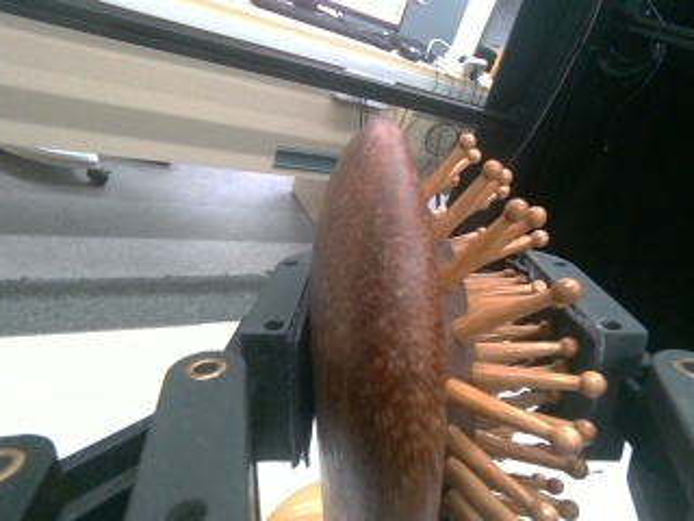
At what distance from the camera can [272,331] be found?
0.084m

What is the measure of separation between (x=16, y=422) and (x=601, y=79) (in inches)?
55.41

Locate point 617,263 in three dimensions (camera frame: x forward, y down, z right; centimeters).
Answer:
(125.1, 0.9, 74.5)

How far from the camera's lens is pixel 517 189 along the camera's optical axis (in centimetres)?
133.6

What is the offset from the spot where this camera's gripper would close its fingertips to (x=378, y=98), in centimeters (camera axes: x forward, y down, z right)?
(95.5, -37.5, 5.7)

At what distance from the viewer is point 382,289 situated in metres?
0.071

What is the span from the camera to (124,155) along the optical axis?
1248 millimetres

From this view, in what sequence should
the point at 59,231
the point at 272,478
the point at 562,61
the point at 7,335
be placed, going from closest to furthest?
the point at 272,478, the point at 7,335, the point at 562,61, the point at 59,231

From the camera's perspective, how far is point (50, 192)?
62.08 inches

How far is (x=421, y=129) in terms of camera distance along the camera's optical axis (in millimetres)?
1538

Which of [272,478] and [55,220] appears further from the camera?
[55,220]

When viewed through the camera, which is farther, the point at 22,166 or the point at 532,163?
the point at 22,166

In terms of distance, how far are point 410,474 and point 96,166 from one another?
1.871 meters

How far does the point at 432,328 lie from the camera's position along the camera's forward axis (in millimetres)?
69

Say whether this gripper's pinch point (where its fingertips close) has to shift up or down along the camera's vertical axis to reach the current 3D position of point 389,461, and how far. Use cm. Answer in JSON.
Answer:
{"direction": "down", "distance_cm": 2.1}

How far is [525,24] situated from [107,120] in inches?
41.45

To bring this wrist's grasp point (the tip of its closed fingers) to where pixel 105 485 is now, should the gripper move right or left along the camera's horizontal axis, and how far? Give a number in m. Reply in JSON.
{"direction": "left", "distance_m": 0.052}

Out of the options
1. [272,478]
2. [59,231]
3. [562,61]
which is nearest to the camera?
[272,478]

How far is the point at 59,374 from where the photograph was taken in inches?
12.54

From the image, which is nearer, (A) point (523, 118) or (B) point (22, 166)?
(A) point (523, 118)

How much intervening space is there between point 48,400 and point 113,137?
107.2 cm

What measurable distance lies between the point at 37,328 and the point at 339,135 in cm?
93.6

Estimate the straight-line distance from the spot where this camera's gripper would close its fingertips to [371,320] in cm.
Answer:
4.5

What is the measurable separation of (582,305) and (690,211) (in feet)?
4.177

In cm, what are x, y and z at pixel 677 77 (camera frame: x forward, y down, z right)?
(110.7, -45.3, 81.7)

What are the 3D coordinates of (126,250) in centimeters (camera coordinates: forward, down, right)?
(144.2, -2.9, -65.5)

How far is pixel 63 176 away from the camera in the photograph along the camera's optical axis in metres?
1.681
